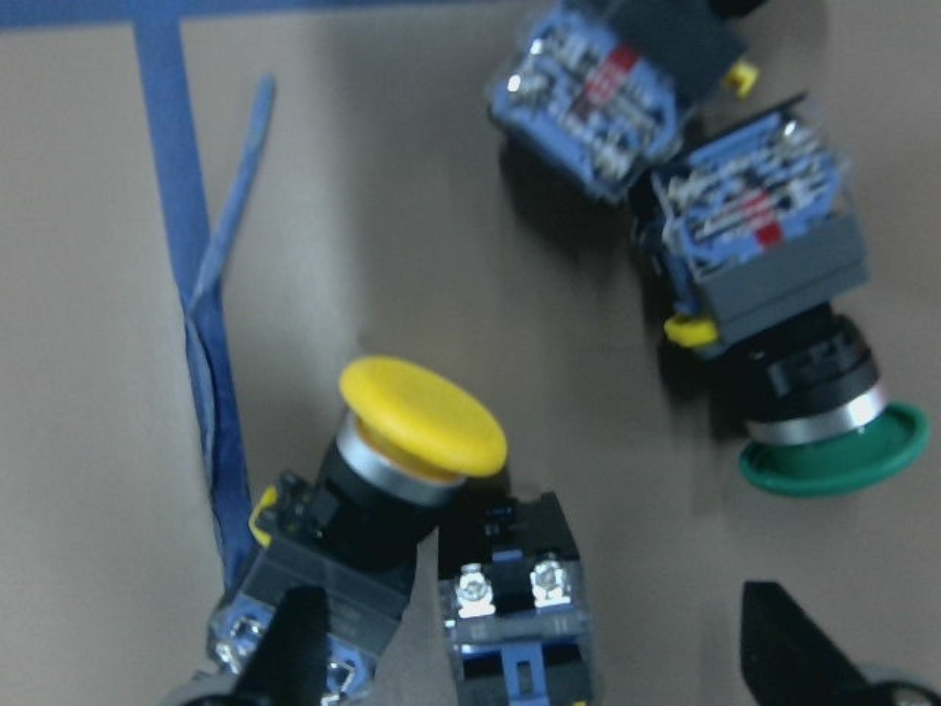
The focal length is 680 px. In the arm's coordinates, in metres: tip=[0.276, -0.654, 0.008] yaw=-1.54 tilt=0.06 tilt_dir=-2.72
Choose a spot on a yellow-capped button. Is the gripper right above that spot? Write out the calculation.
Yellow-capped button: at (416, 415)
Where the gripper would land: (527, 600)
Gap right in the picture ≈ -0.022 m
Gap up in the picture ≈ 0.050 m
Picture right, in the arm's axes = (cos(yaw), sin(yaw)) = (cos(-1.54), sin(-1.54)) = (0.031, -1.000)
Picture up, in the arm's axes = (-sin(yaw), cos(yaw)) = (1.000, 0.031)
Move = gap right × picture right + gap up × picture up = -0.022 × (0.031, -1.000) + 0.050 × (1.000, 0.031) = (0.049, 0.024) m
Goal = tip + move = (0.276, -0.654) + (0.049, 0.024) = (0.325, -0.630) m
Distance to move = √(0.049² + 0.024²) = 0.055 m
Lined up (within 0.02 m)? 0.055 ≥ 0.02, so no
